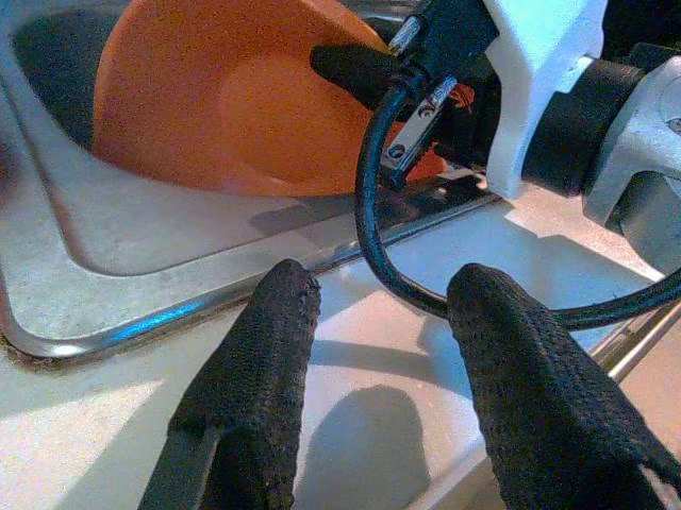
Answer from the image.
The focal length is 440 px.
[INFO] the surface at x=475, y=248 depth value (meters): 0.18
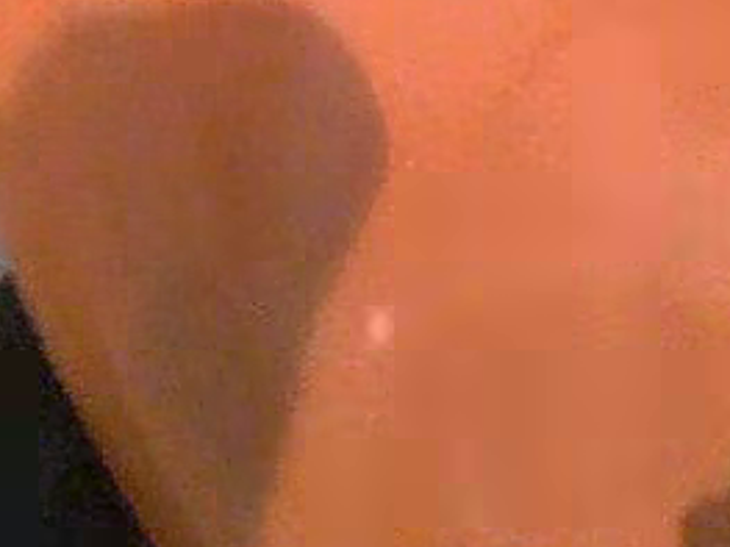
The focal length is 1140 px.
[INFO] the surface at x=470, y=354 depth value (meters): 0.12
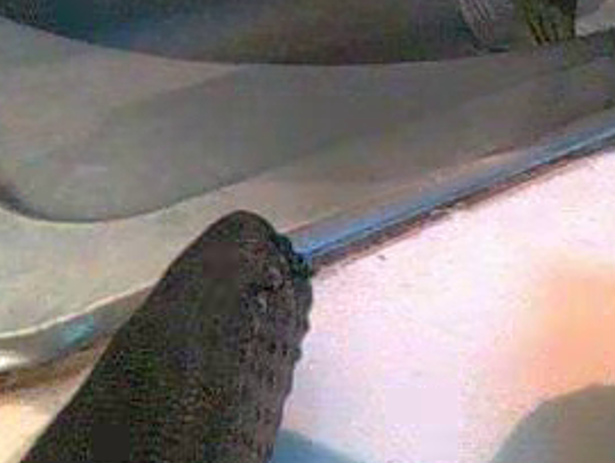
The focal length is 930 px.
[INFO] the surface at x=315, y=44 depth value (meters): 0.56
